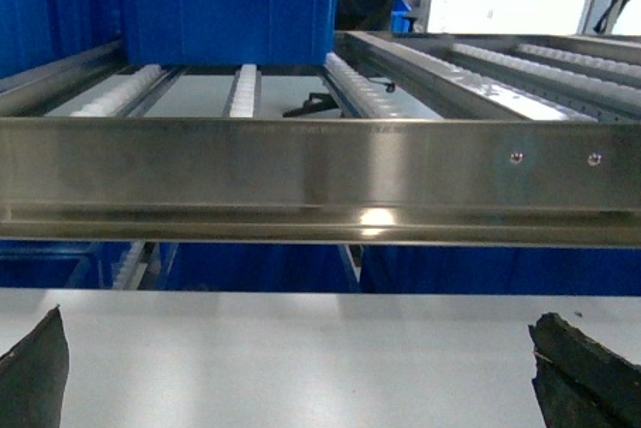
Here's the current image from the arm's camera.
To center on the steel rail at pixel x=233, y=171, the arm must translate left.
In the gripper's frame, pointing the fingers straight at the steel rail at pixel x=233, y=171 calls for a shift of 16 millimeters left and 110 millimeters down.
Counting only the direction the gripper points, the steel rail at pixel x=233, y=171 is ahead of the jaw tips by 297 millimeters.
